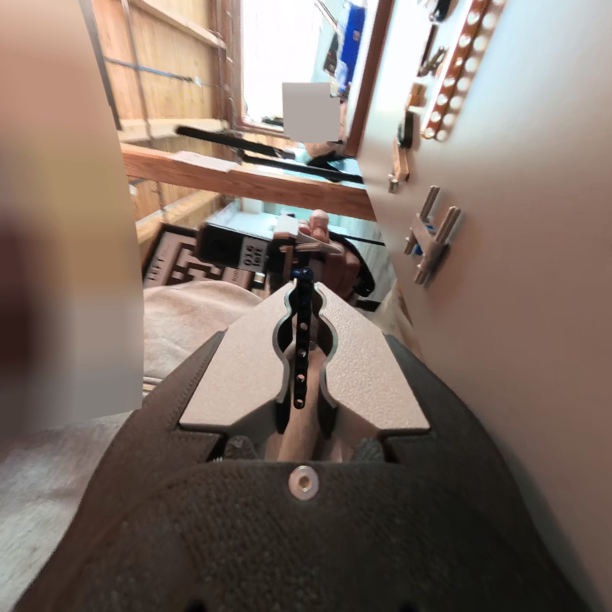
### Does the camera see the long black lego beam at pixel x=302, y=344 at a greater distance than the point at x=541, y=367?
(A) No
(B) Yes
B

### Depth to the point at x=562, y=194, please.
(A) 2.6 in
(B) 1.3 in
A

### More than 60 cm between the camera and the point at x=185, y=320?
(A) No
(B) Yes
A

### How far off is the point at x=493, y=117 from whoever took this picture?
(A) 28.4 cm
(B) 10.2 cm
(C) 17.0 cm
B

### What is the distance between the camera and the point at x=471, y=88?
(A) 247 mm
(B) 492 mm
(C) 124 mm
C

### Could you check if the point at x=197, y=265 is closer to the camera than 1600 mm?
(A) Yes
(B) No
A

